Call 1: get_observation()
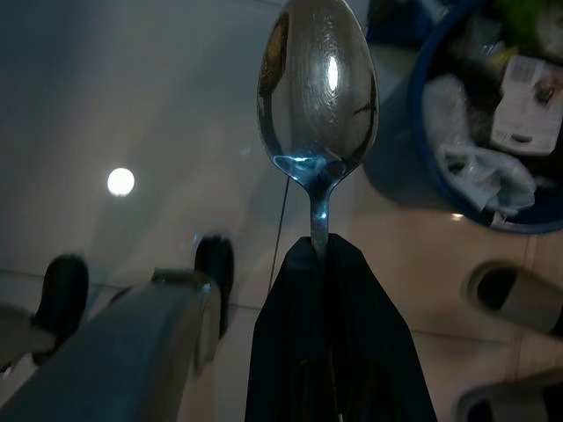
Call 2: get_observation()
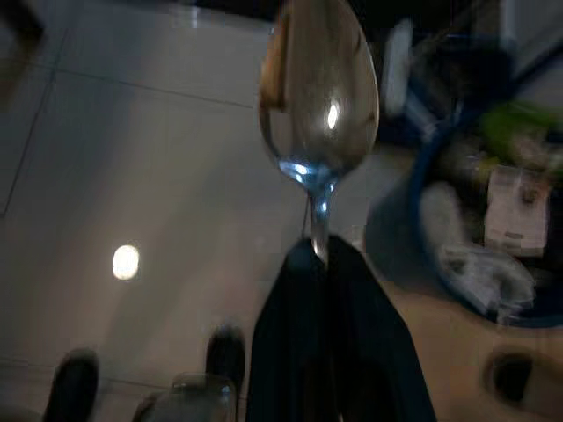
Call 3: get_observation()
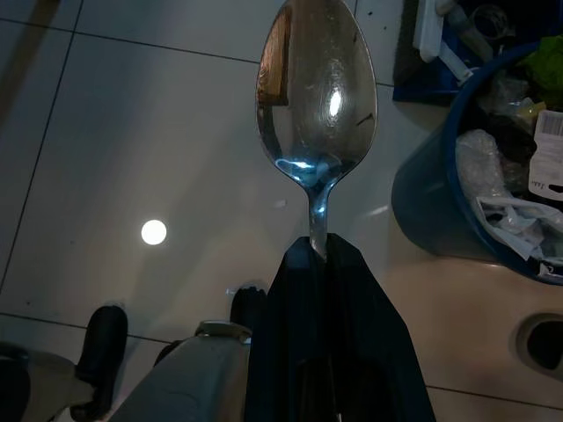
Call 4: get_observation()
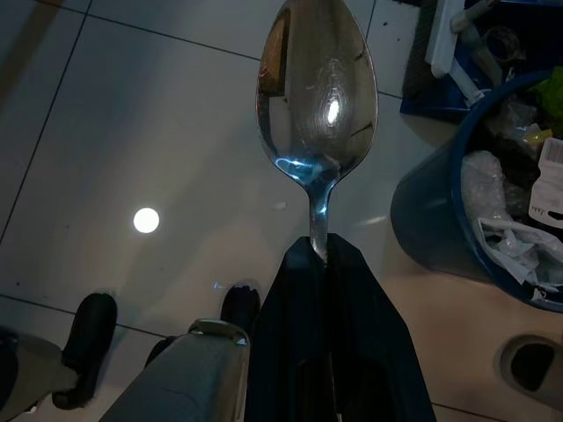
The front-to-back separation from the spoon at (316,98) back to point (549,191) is 0.338 m.
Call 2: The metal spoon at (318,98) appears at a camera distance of 0.106 m.
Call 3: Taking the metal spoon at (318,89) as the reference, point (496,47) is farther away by 0.593 m.
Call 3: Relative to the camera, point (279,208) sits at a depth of 0.684 m.
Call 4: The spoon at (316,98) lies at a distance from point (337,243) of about 0.047 m.
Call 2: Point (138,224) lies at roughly 0.694 m from the camera.
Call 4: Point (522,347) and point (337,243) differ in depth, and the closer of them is point (337,243).
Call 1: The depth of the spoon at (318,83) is 0.111 m.
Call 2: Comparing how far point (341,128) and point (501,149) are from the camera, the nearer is point (341,128).
